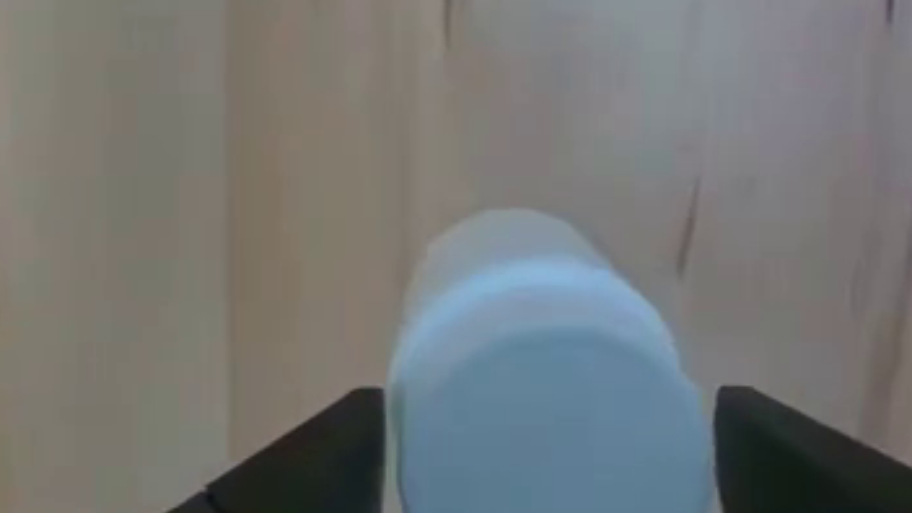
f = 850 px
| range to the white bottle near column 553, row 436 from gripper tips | 1.6 cm |
